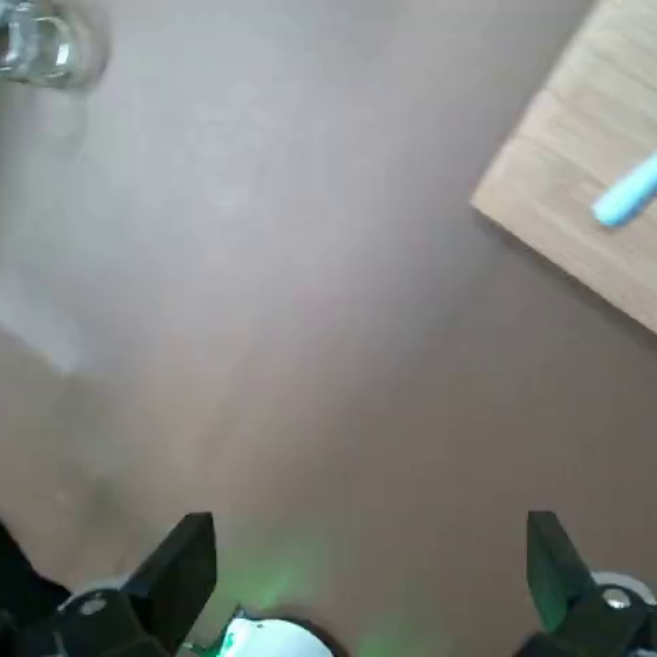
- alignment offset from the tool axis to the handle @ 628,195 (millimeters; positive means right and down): (+189, -132)
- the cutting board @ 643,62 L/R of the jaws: right
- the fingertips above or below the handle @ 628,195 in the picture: below
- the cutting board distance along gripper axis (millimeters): 278
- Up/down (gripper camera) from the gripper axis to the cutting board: up
